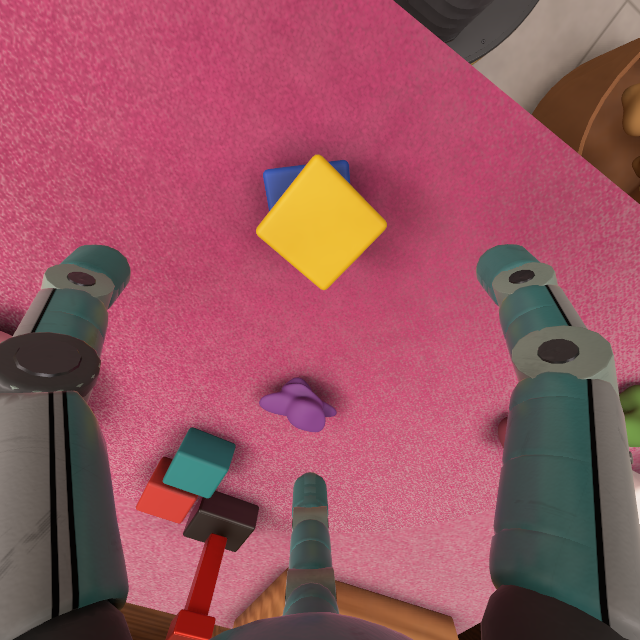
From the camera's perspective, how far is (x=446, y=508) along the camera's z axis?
0.66 m

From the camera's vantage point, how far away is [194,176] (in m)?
0.38

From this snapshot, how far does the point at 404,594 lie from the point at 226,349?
84.4cm

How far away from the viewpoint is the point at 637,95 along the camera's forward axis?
2.300 ft

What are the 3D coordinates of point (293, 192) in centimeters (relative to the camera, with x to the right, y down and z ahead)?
(-2.3, -11.1, 27.2)

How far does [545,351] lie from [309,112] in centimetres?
37.0

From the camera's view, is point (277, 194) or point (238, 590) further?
point (238, 590)

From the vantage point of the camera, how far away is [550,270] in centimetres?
8.9

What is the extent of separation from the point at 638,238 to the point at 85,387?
58.4cm

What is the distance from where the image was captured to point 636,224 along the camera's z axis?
39.6 cm

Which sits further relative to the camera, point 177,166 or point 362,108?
point 177,166

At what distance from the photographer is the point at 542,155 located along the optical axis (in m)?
0.36

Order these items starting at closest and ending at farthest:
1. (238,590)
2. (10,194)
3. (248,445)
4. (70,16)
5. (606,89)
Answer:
(70,16), (10,194), (248,445), (606,89), (238,590)

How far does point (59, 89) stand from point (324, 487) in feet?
1.56

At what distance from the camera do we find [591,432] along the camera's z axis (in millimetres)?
52

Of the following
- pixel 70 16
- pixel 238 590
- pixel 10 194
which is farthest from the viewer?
pixel 238 590

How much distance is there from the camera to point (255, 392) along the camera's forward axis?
0.53 m

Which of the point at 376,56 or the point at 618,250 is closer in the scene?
the point at 376,56

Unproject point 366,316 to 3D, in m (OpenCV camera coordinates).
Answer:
(0.068, -0.005, 0.459)

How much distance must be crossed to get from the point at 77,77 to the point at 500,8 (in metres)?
0.87

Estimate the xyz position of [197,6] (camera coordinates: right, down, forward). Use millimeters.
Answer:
(-120, -308, 307)

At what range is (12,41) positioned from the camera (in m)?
0.32

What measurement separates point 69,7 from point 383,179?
359mm
